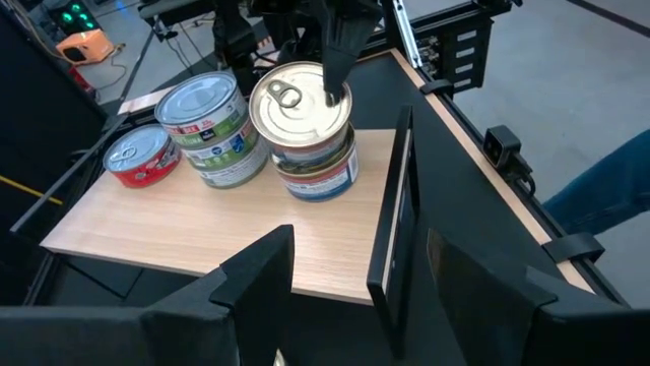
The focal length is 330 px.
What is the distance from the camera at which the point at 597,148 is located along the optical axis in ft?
5.029

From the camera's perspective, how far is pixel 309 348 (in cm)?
38.0

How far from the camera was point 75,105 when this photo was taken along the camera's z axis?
177.0cm

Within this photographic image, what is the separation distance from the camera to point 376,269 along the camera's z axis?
0.766ft

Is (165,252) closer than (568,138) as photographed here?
Yes

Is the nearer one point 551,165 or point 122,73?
point 551,165

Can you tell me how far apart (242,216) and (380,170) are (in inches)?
5.84

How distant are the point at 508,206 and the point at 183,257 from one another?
15.89 inches

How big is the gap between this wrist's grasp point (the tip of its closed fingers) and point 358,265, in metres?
0.168

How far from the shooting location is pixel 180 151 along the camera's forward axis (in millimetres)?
430

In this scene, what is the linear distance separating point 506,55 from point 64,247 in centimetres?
254.3

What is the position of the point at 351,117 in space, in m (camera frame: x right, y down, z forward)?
(0.047, -0.135, 0.644)

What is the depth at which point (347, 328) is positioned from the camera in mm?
386

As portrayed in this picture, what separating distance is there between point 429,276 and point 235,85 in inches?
12.24

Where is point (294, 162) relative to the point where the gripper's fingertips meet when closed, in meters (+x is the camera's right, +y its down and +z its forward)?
(-0.040, -0.041, 0.184)

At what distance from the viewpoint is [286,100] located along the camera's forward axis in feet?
0.946

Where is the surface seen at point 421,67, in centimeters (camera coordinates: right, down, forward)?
(20.1, -25.4, 70.0)

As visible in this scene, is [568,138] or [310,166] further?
[568,138]

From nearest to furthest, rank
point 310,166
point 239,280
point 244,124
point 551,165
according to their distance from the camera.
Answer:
point 239,280 < point 310,166 < point 244,124 < point 551,165

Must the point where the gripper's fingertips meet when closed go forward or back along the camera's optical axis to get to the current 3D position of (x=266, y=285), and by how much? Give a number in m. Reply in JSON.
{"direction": "back", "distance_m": 0.031}

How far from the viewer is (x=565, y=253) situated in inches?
14.72

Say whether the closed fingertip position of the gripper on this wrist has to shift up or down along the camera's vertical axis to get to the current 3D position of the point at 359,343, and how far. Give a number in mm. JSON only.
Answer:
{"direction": "down", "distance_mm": 158}

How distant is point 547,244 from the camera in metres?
0.388

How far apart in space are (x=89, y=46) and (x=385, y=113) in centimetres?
464.7

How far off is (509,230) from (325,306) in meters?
0.252

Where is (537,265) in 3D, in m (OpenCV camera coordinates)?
(0.245, 0.092, 0.381)

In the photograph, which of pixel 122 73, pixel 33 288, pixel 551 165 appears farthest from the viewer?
pixel 122 73
